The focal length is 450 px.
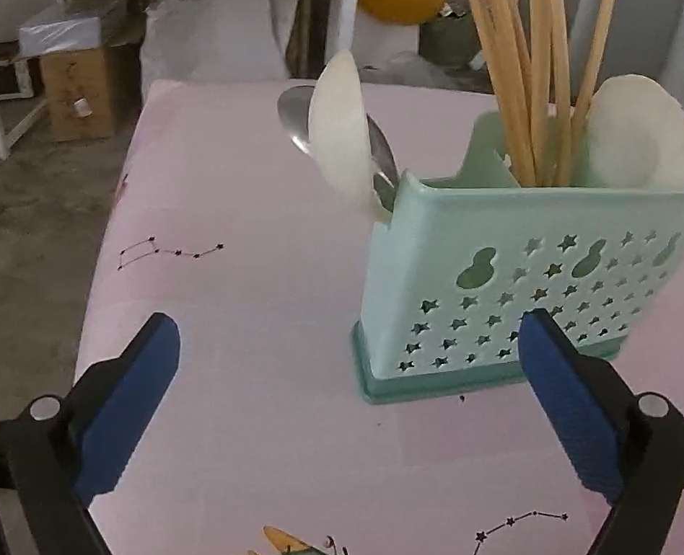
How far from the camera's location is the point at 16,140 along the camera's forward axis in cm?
116.3

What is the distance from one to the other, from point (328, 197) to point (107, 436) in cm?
30.2

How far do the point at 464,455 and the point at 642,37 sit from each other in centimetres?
206.3

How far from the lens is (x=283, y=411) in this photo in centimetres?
23.1

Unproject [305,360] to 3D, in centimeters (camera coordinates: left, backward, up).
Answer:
(2.1, -25.5, -4.8)

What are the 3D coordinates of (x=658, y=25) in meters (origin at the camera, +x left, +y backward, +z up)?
(-1.429, -1.361, 1.046)

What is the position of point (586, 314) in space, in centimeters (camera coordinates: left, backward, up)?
(-13.2, -21.7, -2.5)

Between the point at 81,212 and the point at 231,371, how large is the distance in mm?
976

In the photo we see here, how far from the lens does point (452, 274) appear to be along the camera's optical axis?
0.557ft

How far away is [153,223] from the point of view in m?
0.317

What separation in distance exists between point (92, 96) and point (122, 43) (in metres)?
0.188

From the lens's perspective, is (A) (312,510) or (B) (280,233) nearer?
(A) (312,510)

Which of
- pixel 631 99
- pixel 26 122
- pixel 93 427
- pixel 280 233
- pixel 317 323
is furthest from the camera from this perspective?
pixel 26 122

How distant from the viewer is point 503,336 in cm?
21.5

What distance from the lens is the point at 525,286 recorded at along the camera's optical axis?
18.6 centimetres

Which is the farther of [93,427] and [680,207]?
[680,207]

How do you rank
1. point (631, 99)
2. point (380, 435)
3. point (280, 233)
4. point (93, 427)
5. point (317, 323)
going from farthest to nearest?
point (280, 233)
point (317, 323)
point (380, 435)
point (631, 99)
point (93, 427)

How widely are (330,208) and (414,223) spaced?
207 millimetres

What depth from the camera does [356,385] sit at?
0.808ft

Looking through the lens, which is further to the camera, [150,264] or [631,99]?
[150,264]

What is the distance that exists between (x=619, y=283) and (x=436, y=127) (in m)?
0.314

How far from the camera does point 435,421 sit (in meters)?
0.235

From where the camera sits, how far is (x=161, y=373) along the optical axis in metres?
0.102
